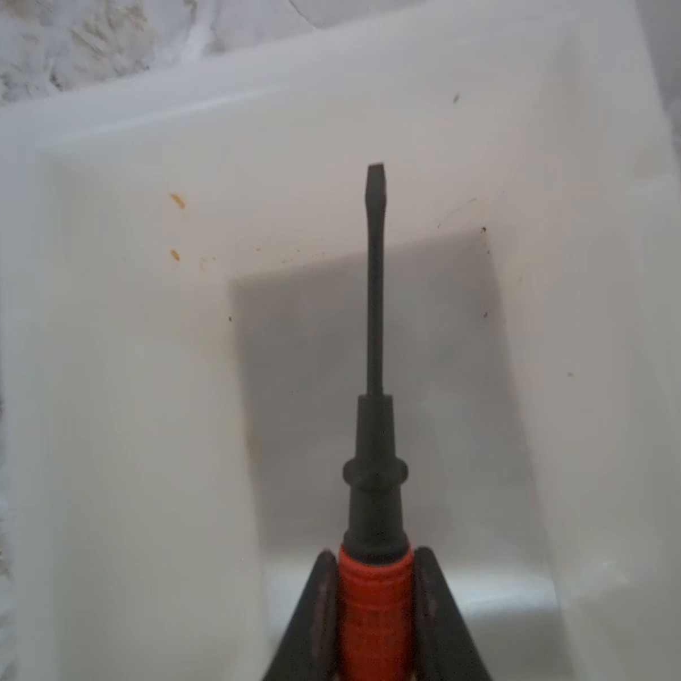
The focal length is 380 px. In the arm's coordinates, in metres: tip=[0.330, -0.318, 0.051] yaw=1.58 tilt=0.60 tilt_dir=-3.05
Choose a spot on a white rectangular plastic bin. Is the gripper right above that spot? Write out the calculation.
White rectangular plastic bin: at (181, 183)
Spot straight below the gripper: (375, 562)
Offset right in the image ~ -0.039 m
Offset up in the image ~ 0.080 m
Image right, in the arm's axes = (cos(yaw), sin(yaw)) = (cos(1.58), sin(1.58)) = (-0.009, 1.000)
Image up, in the arm's axes = (-sin(yaw), cos(yaw)) = (-1.000, -0.009)
Move = offset right * image right + offset up * image up = -0.039 * (-0.009, 1.000) + 0.080 * (-1.000, -0.009) = (-0.080, -0.040) m
New position = tip + move = (0.330, -0.318) + (-0.080, -0.040) = (0.250, -0.358) m
Length of the move = sqrt((-0.080)**2 + (-0.040)**2) = 0.089 m
Lined up (within 0.02 m)? 0.089 >= 0.02, so no
